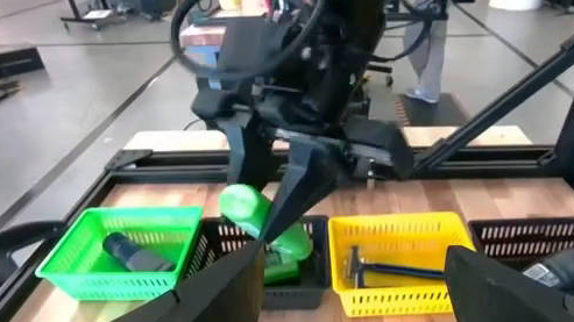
Prompt: Is the black bin @ (515,241) positioned to the left or right of the gripper in this frame? Use a full sentence.
Response: To line up with the black bin @ (515,241), the gripper must shift right.

Prompt: Is the green mini bottle @ (243,204) positioned to the left or right of the gripper in this frame? Use a full sentence.
Response: To line up with the green mini bottle @ (243,204), the gripper must shift left.

Prompt: Is the green bin @ (65,266) positioned to the left or right of the gripper in this frame? Use a full sentence.
Response: To line up with the green bin @ (65,266), the gripper must shift left.

